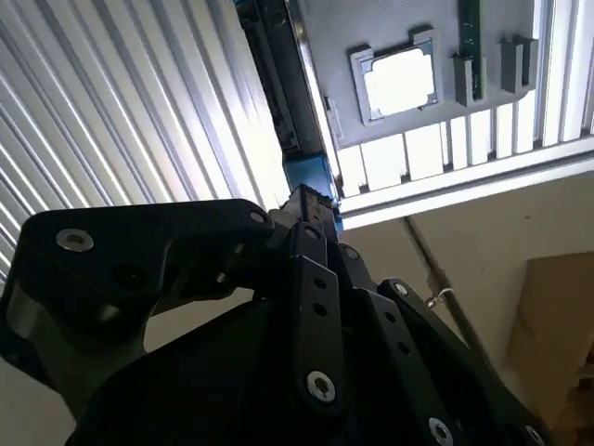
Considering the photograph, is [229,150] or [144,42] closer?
[144,42]

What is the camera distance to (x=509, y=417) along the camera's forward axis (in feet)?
0.26

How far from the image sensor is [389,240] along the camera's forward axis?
1.15 meters

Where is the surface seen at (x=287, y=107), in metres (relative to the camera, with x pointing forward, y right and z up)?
(0.156, -0.003, 0.048)

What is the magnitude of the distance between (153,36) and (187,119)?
0.07 m

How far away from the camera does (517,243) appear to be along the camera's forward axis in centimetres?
114.4

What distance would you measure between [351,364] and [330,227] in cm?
6.4

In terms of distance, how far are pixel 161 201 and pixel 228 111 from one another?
0.12 meters

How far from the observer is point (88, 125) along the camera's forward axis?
0.32 metres

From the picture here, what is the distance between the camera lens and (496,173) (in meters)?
0.34

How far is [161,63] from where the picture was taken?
0.959ft

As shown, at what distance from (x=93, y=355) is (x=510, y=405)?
9.0cm

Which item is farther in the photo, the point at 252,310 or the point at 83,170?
the point at 83,170

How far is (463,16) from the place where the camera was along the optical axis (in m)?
0.26

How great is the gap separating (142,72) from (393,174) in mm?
234

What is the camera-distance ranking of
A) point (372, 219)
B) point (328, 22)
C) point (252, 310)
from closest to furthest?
point (252, 310) → point (328, 22) → point (372, 219)

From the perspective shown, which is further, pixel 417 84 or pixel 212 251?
pixel 417 84

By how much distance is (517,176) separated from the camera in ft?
1.12

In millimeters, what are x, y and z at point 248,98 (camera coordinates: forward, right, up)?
(307, -39, 103)

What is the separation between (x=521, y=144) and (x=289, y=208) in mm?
277

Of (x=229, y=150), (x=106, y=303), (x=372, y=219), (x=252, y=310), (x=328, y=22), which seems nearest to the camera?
(x=106, y=303)

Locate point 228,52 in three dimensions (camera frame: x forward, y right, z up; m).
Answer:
(0.288, -0.053, 0.133)

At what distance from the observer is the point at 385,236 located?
1144 mm
